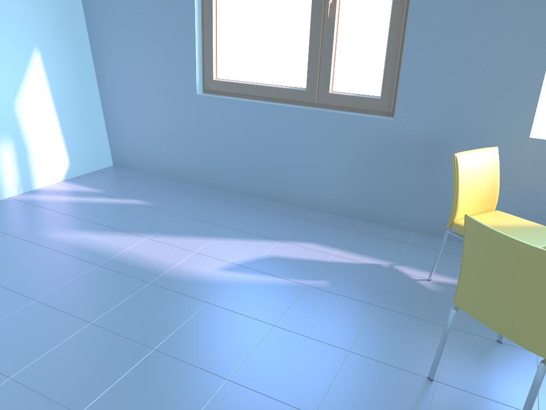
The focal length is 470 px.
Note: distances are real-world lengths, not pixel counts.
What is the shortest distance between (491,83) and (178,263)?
6.56ft

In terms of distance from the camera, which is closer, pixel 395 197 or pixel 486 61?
pixel 486 61

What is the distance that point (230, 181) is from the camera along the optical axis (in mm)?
3647

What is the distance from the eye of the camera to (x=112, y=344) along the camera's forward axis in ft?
6.41

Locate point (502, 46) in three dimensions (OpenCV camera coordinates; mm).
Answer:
(1232, -854, 2544)

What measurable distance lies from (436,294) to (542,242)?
21.7 inches

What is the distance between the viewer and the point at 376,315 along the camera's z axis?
2215 millimetres

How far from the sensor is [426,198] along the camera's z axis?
2993 millimetres

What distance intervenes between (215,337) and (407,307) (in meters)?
0.94

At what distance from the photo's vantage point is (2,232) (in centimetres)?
286

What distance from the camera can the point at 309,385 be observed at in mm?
1781

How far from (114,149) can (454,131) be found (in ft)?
9.08

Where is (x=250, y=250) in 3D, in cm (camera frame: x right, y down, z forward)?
(-13, 26, 278)

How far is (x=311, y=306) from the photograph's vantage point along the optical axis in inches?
89.3

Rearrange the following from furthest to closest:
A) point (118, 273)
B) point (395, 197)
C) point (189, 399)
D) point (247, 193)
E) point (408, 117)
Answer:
point (247, 193), point (395, 197), point (408, 117), point (118, 273), point (189, 399)

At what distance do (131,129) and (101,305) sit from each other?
2.08 metres

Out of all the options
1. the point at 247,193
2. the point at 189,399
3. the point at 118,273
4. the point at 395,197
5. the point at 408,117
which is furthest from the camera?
the point at 247,193

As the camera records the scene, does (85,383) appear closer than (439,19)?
Yes

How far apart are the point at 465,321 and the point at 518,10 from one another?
1617 millimetres

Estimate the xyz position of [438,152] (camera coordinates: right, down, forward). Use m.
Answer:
(1.01, -0.32, 2.87)

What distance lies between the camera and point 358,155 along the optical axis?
3.11 meters

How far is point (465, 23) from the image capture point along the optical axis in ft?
8.49
